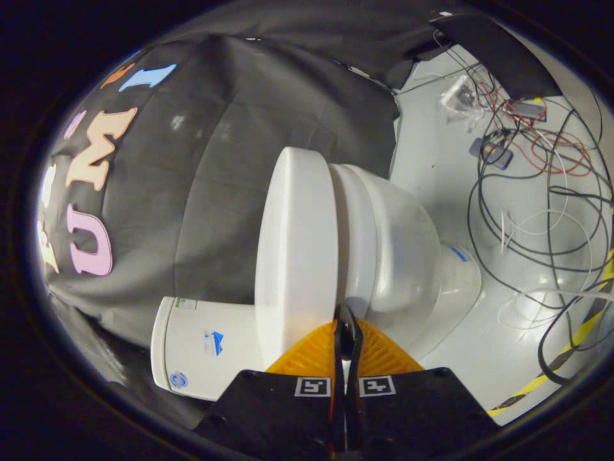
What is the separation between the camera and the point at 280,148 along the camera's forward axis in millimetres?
688

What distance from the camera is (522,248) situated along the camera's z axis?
0.249 meters

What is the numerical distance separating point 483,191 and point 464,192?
0.213 ft

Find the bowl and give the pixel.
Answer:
(396, 257)

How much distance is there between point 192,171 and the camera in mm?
614

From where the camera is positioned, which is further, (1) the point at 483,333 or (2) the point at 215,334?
(2) the point at 215,334

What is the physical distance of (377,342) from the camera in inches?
3.79

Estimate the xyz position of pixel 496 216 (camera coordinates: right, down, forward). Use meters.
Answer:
(0.418, -0.045, 0.326)

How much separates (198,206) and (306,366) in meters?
0.695

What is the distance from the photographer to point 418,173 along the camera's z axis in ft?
2.021

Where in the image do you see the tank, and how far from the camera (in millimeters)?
(202, 346), 367 millimeters

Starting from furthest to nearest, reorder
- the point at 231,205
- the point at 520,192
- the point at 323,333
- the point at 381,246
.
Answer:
the point at 231,205 > the point at 520,192 > the point at 381,246 > the point at 323,333

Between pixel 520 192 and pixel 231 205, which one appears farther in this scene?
pixel 231 205

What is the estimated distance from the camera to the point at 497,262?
0.301 m

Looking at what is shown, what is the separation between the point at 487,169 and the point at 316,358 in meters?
0.575

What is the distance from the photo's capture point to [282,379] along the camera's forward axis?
0.064 metres

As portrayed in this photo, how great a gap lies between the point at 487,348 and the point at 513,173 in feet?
1.512

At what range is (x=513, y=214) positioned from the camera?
283 mm

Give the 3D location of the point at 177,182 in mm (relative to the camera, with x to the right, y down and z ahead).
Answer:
(-453, -189, 601)

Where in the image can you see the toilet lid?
(295, 257)
